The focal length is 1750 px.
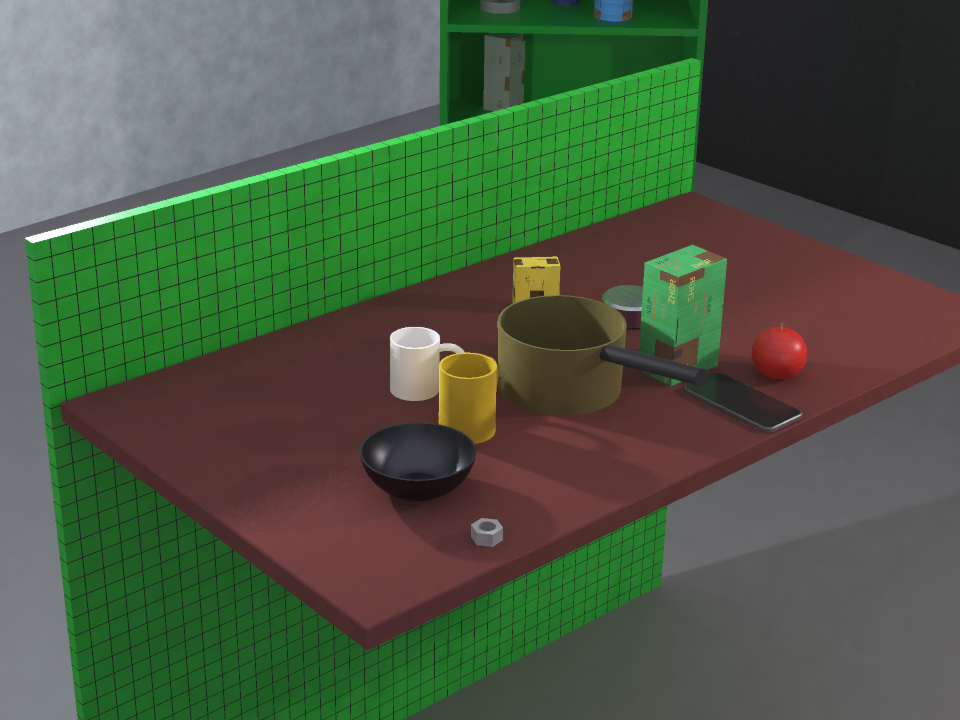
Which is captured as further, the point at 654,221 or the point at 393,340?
the point at 654,221

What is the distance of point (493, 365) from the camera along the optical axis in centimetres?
220.2

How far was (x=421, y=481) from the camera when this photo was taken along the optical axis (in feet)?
6.641

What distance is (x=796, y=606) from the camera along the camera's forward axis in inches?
130.90

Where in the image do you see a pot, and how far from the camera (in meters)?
(571, 370), 2.244 meters

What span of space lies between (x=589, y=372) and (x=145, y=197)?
3.129 meters

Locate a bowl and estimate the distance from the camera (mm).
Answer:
[417, 459], 2144 mm

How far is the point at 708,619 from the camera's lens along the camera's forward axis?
10.769ft

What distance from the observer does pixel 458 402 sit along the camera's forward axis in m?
2.178

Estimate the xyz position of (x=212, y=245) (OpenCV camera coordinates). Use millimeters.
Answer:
(-363, -155, 2372)

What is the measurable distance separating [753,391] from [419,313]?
51.3cm

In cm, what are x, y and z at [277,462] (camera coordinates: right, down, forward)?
(-25.0, 12.6, 215.5)

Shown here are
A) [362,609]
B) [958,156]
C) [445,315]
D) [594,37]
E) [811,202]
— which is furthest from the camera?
[811,202]

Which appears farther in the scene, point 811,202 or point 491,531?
point 811,202

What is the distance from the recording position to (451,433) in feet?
7.005

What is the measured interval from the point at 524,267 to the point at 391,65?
3.331m

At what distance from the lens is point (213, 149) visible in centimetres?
531.1

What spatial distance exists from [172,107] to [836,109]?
1935 millimetres

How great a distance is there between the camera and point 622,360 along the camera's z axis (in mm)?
2216
